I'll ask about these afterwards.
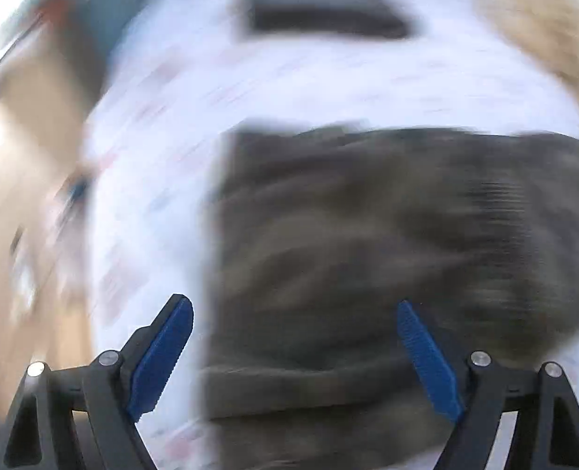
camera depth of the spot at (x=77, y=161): 26.6 in.
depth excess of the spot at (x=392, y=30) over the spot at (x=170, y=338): 11.9 in.
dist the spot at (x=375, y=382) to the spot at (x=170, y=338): 5.3 in.
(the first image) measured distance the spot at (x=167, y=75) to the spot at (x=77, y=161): 22.7 in.
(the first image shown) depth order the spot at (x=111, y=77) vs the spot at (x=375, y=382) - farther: The spot at (x=111, y=77).
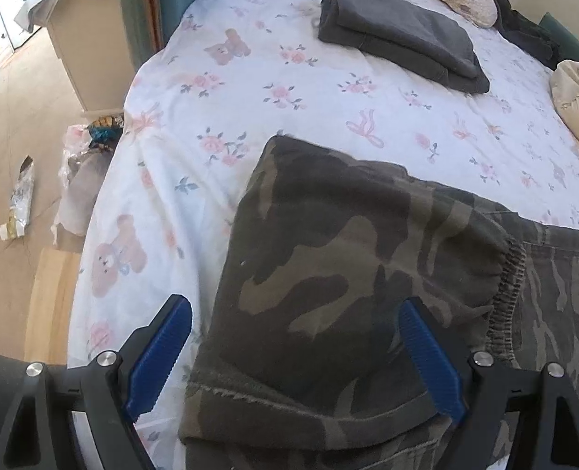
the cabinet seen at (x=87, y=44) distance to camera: 17.6 in.
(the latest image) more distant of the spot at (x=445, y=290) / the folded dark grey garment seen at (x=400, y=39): The folded dark grey garment seen at (x=400, y=39).
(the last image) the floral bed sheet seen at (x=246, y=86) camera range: 12.1 in.
